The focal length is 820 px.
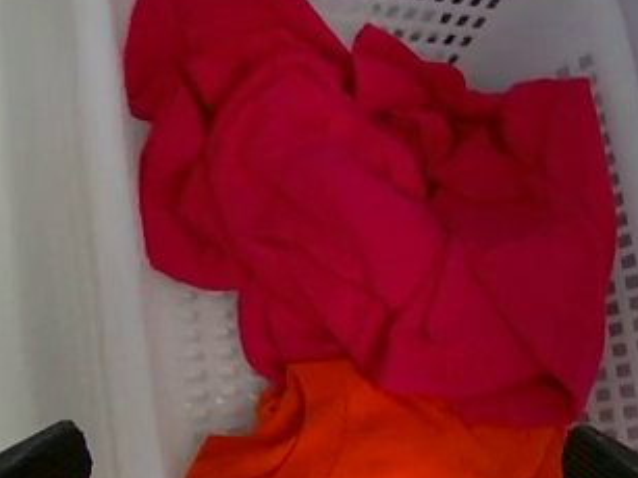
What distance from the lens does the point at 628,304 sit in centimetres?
39.1

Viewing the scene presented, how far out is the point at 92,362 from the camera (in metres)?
0.367

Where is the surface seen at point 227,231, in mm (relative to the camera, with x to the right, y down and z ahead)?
(-41, -2, 373)

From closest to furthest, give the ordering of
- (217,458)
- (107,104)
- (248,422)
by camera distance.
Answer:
1. (107,104)
2. (217,458)
3. (248,422)

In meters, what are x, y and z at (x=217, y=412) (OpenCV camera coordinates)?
(-0.048, 0.082, 0.377)

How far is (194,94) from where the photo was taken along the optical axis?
1.296 feet

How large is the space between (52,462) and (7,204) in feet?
0.888

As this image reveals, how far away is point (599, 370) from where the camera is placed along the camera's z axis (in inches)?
15.75

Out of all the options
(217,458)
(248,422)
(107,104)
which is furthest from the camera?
(248,422)

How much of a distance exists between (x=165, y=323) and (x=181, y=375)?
2.6cm

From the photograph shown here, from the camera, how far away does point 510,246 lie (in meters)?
0.373

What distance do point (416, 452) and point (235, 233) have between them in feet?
0.418

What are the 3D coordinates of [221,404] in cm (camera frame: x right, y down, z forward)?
(-4.6, 7.8, 37.9)

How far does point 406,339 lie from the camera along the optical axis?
36.6 cm

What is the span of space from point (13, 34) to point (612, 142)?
291 mm

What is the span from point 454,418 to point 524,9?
0.208 metres

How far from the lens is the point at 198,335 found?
1.266ft

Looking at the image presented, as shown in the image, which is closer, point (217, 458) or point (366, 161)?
point (217, 458)

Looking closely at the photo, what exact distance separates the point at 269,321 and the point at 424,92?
153mm

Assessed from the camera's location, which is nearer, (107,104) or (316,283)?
(107,104)

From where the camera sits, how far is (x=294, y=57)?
0.392 m

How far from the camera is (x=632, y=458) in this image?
0.391 ft
